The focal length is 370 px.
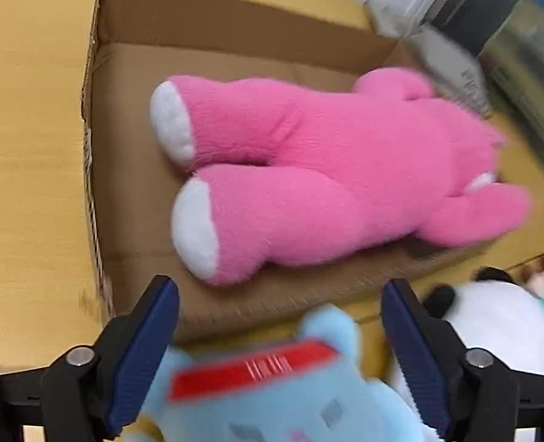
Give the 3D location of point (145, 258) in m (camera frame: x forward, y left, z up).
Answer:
(0.261, 0.092, -0.029)

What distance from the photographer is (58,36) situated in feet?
1.203

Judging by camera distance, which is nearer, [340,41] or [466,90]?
[340,41]

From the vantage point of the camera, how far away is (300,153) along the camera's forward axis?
27.5 centimetres

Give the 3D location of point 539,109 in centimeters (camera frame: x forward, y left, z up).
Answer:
(76.0, -70.7, 27.1)

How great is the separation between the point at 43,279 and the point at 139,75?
23.8cm

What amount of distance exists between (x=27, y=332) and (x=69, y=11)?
430 mm

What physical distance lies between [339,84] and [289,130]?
294 mm

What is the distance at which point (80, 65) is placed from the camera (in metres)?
0.352

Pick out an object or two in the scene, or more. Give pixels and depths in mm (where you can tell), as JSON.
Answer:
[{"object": "red band", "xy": [253, 371]}, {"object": "black-and-white panda plush", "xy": [507, 333]}, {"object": "big pink plush", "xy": [325, 175], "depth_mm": 270}, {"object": "shallow cardboard box", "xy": [132, 65], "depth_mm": 364}]

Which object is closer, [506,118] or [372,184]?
[372,184]

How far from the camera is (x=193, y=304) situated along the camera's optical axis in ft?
0.849

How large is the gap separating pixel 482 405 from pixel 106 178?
29.2cm

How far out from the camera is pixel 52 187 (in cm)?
27.0

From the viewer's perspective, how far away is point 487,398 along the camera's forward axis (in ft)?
0.211

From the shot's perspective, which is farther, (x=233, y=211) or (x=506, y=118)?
(x=506, y=118)

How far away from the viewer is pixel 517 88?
0.811 m

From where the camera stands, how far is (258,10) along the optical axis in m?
0.401
